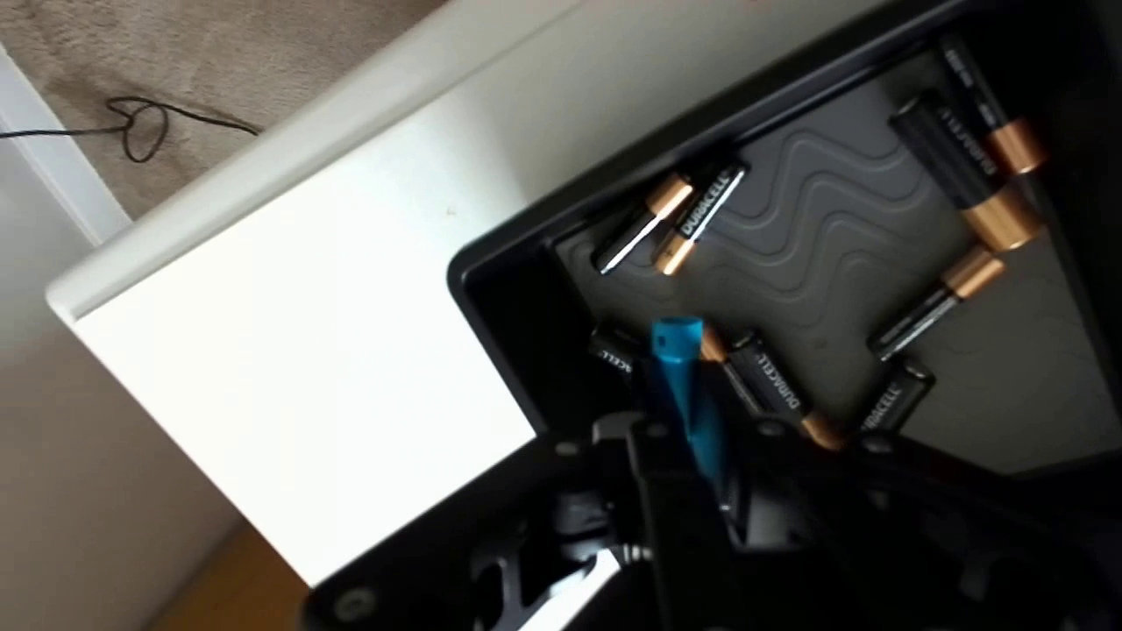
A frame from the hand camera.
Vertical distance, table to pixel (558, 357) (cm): 3.8
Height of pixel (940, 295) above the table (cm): 1.5
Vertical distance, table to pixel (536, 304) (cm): 3.1
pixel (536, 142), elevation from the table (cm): 0.0
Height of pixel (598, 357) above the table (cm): 1.8
